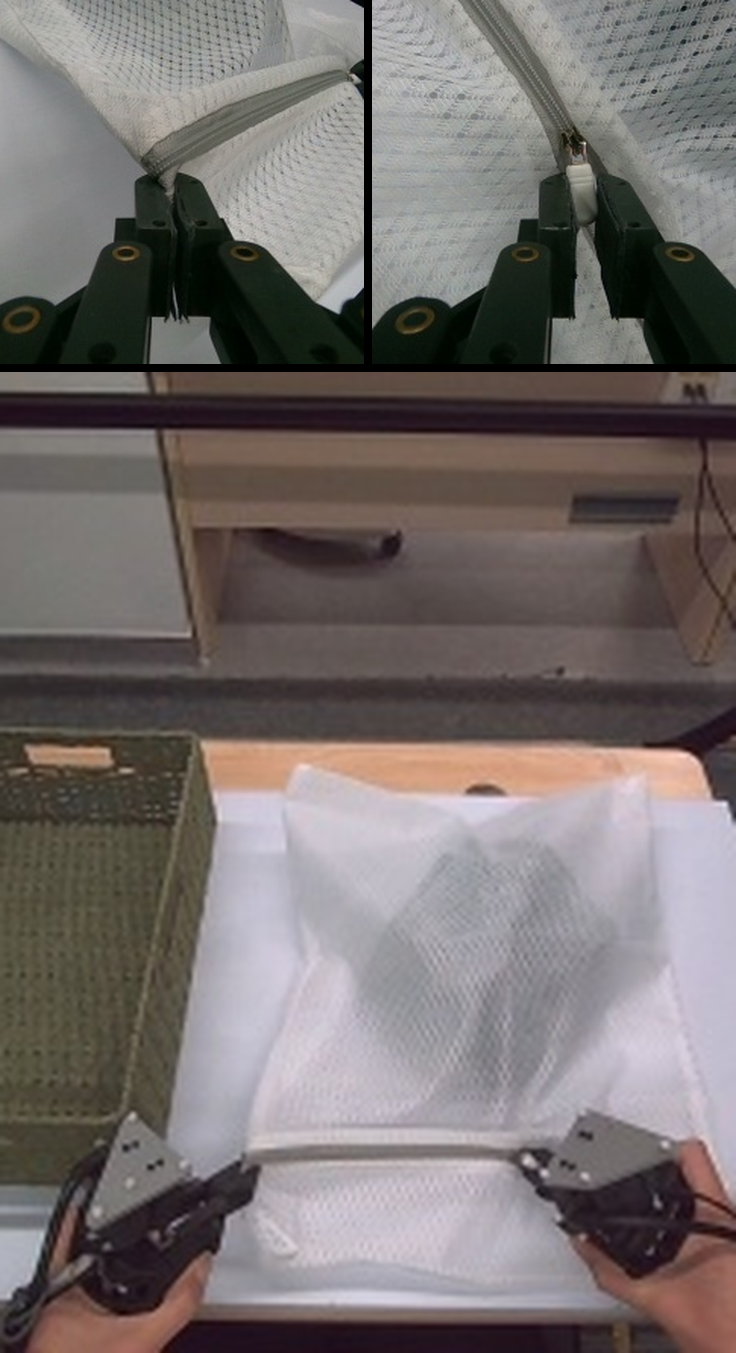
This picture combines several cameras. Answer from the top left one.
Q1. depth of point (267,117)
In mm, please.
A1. That's 177 millimetres.

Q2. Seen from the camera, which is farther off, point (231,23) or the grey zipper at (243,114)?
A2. My answer is point (231,23).

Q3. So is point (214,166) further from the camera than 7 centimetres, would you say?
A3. Yes.

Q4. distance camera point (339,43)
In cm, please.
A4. Roughly 34.0 centimetres from the viewpoint.

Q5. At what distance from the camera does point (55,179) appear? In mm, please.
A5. Somewhere near 170 millimetres.

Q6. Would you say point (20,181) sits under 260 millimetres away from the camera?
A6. Yes.

